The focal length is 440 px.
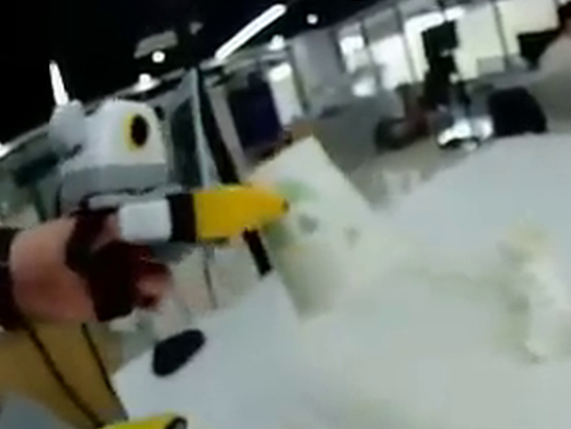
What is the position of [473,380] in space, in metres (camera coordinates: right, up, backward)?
(0.161, -0.151, -0.346)

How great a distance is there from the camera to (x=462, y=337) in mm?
412

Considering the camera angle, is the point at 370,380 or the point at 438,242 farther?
the point at 438,242

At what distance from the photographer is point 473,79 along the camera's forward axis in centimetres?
490.4

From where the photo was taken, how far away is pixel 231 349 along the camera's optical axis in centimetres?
59.8

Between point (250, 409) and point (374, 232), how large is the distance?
308mm

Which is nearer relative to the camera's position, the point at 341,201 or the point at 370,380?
the point at 341,201

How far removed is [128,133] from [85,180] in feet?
0.142

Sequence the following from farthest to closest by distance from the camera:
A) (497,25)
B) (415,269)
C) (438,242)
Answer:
(497,25), (438,242), (415,269)

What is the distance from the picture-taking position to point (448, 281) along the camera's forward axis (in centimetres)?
53.4

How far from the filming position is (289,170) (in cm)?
23.8

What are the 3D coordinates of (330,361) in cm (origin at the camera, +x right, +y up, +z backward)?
(4.5, -16.5, -47.5)

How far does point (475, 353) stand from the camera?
1.246 feet

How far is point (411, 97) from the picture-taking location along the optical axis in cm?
542.6

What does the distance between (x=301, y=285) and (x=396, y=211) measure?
698 millimetres

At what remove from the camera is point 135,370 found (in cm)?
65.6

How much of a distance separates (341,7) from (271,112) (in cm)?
168.5

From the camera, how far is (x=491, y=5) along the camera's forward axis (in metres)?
4.689

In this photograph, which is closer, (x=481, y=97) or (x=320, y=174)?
(x=320, y=174)

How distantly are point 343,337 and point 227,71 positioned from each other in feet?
19.232

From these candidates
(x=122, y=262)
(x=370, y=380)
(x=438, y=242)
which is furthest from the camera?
(x=438, y=242)

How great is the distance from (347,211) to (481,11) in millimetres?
5751

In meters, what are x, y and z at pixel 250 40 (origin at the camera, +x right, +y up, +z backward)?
(-0.608, 2.349, -5.717)
